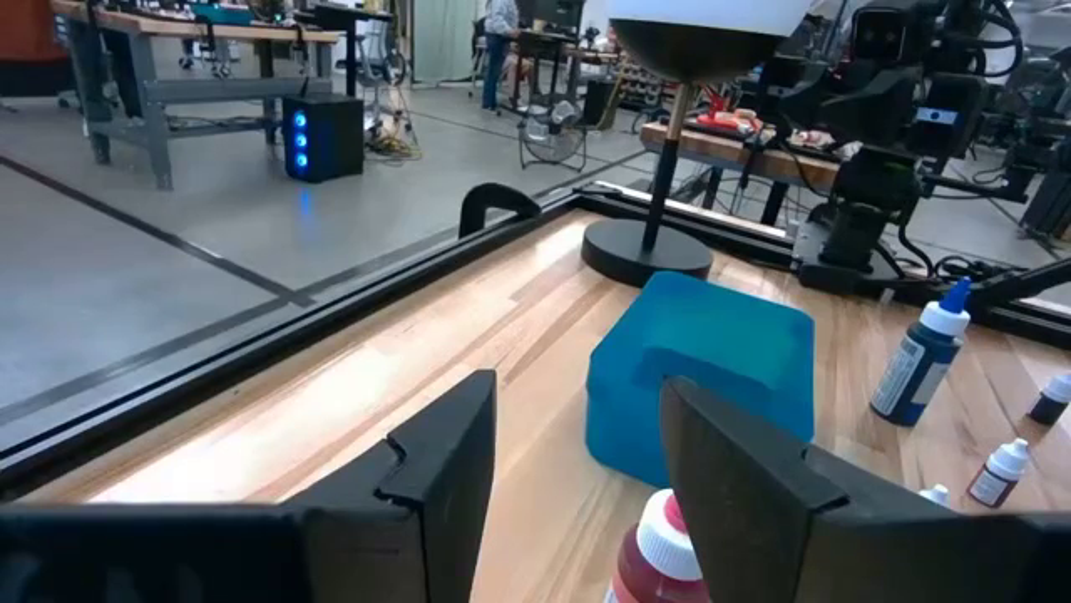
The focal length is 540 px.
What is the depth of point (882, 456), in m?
0.381
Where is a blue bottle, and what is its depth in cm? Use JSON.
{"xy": [931, 344], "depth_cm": 38.7}
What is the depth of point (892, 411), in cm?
41.6
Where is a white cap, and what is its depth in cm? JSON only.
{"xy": [663, 541], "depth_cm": 17.5}
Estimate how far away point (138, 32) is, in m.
2.594
